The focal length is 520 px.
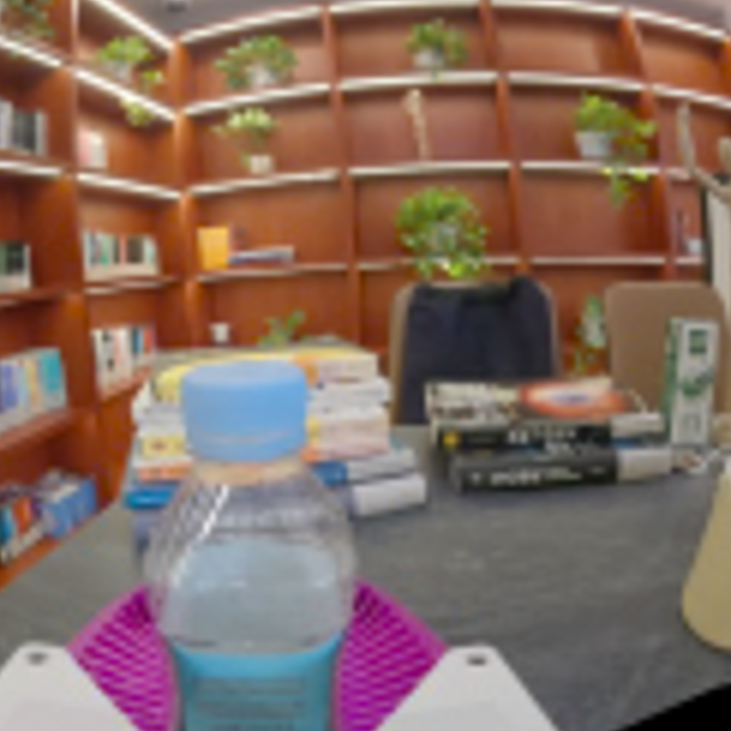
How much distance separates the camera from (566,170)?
222.1cm

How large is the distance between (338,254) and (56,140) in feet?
4.46

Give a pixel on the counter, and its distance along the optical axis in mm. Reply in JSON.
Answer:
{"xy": [542, 584], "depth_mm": 281}

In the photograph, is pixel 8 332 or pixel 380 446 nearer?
pixel 380 446

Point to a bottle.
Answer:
(254, 596)

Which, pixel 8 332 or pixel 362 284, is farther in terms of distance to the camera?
pixel 362 284

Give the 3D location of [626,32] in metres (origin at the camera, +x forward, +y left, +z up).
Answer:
(1.944, -1.427, 1.609)

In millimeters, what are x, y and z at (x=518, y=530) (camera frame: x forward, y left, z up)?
(347, -112, -114)

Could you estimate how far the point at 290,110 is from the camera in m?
2.30

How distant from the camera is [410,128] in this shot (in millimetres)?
2274

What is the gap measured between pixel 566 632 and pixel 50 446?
197.3 centimetres

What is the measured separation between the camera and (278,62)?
2090 mm

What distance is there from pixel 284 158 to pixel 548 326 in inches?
70.39

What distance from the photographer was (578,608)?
0.25m

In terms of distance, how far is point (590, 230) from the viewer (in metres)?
2.29

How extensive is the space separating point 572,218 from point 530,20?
102.0 centimetres

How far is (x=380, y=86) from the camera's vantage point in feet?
7.11

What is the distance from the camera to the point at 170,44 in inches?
84.60

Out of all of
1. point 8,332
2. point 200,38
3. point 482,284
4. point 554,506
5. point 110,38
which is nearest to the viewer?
point 554,506
